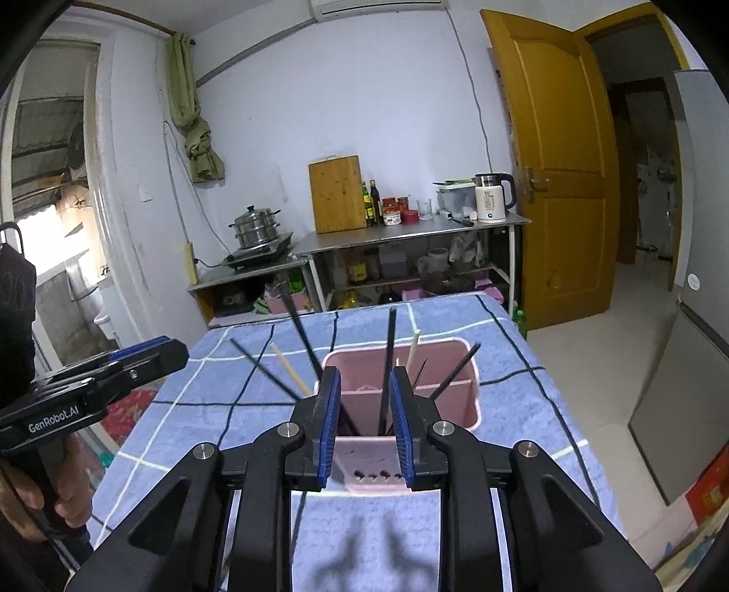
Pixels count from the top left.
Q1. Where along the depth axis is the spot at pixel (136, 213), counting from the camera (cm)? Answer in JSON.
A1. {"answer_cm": 99.0}

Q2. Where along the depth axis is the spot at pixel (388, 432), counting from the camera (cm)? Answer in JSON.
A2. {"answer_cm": 23.9}

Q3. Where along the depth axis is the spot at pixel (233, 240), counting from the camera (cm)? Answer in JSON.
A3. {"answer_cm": 173.2}

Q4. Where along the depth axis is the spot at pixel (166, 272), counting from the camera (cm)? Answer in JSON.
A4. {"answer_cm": 120.5}

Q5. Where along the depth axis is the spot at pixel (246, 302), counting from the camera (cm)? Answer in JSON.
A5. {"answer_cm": 151.9}

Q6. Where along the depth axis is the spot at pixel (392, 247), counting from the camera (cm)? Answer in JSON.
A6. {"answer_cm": 161.0}

